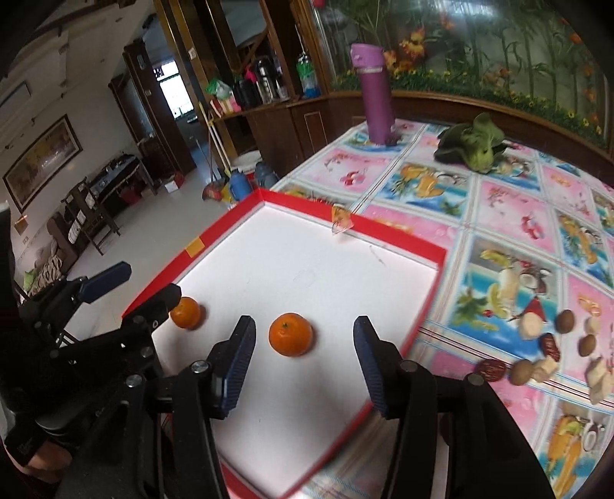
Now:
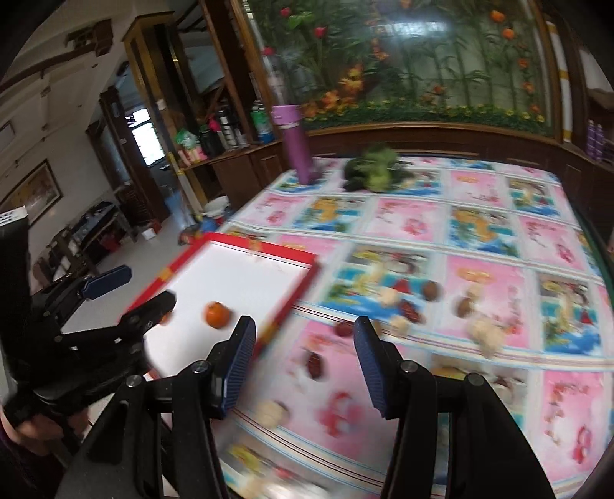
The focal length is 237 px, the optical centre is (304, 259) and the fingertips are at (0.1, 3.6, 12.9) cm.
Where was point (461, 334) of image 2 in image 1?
[581, 376]
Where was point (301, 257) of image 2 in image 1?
[421, 249]
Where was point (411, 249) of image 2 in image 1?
[535, 258]
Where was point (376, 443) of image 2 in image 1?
out of view
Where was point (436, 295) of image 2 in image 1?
[571, 328]
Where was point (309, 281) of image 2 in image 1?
[435, 289]
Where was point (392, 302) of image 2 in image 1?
[536, 333]
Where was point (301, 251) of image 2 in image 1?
[416, 238]
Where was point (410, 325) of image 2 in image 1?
[556, 367]
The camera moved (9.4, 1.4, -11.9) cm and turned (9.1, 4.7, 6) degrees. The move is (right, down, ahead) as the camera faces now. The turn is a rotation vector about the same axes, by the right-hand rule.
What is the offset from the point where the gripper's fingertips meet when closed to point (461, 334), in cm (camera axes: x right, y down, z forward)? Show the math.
Match in image 1: (581, 376)
Lens distortion: too large to triangulate
Depth by eye ≈ 19.4 cm
Right of the camera ≈ 16.1 cm
Down from the camera ≈ 7.6 cm
Offset = (right, down, depth) - fingertips = (16.1, 7.6, 19.4) - (0.1, 3.6, 12.9) = (16.0, 4.0, 6.5) cm
If I closed now, would that point be between the fingertips? no
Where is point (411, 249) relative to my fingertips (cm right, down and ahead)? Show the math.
Match in image 1: (535, 258)
Lens distortion: too large to triangulate
Depth by eye ≈ 30.6 cm
Right of the camera ≈ 14.9 cm
Down from the camera ≈ -1.4 cm
Offset = (right, down, depth) - fingertips = (14.9, -1.4, 30.6) - (0.1, 3.6, 12.9) = (14.8, -5.0, 17.7) cm
If I closed now, would that point be between the fingertips? no
